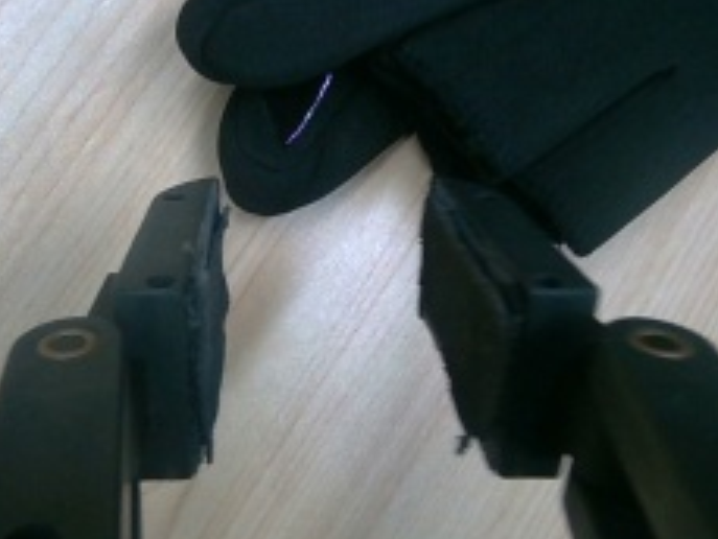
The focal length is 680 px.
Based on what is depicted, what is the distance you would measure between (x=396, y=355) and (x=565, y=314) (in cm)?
7.6

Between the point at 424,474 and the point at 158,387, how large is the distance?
0.301ft

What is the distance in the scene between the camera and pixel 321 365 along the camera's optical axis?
0.147 metres

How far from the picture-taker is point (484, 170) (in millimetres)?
145

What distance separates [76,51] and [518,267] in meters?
0.100

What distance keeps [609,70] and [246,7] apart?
7.9 centimetres

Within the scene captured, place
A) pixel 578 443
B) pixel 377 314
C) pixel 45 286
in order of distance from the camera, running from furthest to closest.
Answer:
pixel 377 314
pixel 45 286
pixel 578 443

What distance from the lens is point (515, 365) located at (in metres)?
0.080

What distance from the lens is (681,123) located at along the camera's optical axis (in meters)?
0.158

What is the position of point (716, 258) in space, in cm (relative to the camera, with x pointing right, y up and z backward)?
(8.8, 0.3, -17.9)

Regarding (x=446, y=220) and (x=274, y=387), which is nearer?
(x=446, y=220)

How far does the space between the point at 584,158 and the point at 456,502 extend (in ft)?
0.264

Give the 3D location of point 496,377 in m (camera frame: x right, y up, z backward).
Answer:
(0.016, -0.013, -0.082)

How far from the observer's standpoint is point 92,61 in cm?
13.2

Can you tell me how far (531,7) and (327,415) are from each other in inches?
3.82

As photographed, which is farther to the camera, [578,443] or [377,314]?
[377,314]

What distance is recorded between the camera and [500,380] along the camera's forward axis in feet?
0.267

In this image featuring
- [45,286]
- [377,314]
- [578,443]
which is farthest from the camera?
[377,314]

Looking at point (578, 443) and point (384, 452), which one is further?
point (384, 452)

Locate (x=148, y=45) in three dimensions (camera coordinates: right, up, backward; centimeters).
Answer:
(-4.3, 4.6, -13.5)

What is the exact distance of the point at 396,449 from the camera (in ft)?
0.501

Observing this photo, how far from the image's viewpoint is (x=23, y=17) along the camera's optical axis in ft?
0.418

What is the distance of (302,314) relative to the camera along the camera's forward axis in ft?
0.478
